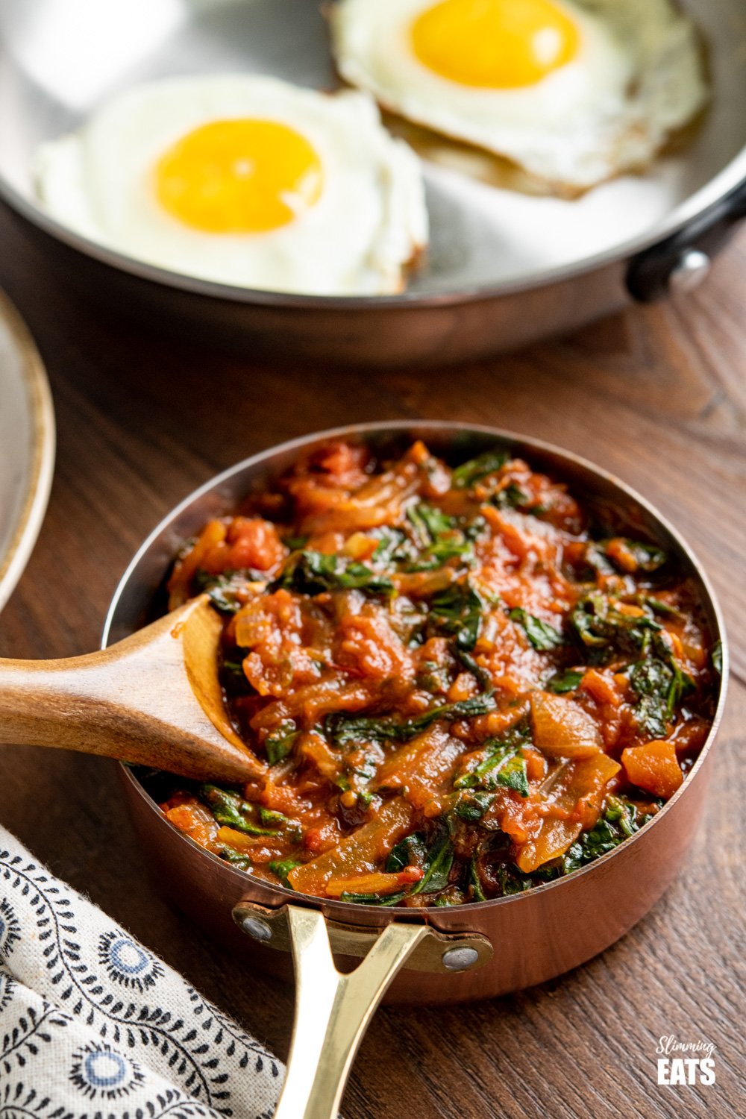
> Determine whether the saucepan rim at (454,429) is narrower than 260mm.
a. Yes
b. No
a
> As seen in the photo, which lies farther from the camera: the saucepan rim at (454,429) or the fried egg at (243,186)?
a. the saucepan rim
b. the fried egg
b
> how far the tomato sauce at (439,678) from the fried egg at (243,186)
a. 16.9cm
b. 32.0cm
a
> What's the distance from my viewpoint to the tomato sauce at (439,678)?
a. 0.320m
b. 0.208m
a
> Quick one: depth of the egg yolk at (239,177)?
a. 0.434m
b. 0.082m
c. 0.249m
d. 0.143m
a
